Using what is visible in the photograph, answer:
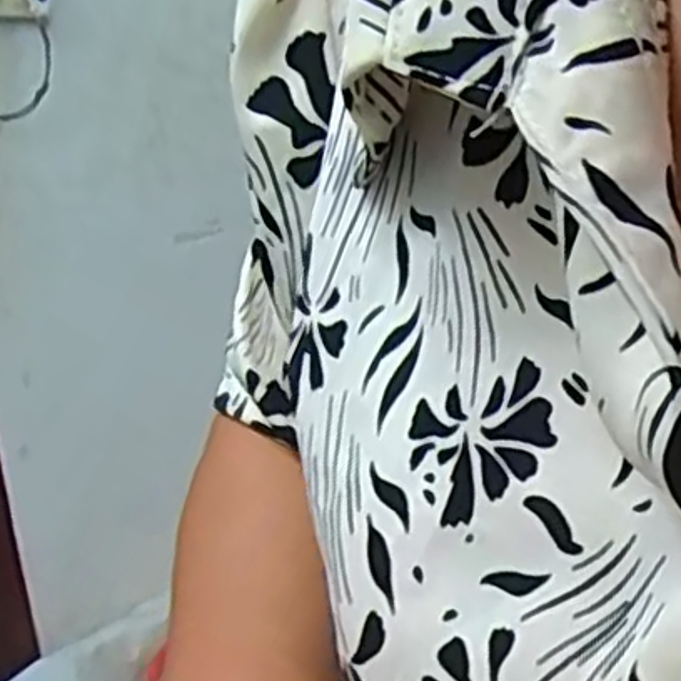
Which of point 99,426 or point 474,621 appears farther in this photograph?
point 99,426

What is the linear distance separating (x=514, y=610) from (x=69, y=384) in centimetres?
158.5

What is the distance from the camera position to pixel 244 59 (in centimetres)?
25.2

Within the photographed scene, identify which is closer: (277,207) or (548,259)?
(548,259)

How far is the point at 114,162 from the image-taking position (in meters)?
1.713

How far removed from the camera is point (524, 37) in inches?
5.75

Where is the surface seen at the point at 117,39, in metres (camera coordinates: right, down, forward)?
(-0.365, -0.494, 1.672)

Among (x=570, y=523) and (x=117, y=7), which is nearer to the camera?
(x=570, y=523)

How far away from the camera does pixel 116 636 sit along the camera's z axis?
1.646m

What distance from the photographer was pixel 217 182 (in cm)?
193.8

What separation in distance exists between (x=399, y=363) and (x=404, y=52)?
0.225 feet

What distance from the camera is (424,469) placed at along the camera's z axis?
187 mm

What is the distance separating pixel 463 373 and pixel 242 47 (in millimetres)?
115

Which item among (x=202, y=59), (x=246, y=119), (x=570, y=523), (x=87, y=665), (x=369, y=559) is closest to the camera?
(x=570, y=523)

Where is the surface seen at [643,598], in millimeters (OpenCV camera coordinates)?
(46, 39, 146)

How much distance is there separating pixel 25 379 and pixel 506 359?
4.986ft

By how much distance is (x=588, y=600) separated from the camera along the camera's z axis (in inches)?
6.01

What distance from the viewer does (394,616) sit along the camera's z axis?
18.7 centimetres

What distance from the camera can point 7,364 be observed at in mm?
1568

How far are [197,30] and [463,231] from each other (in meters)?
1.788

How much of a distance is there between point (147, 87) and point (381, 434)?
1.656 meters

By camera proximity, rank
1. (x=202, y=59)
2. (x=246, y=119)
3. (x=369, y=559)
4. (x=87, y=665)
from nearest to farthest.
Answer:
(x=369, y=559), (x=246, y=119), (x=87, y=665), (x=202, y=59)

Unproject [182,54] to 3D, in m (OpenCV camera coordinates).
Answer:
(-0.284, -0.516, 1.831)
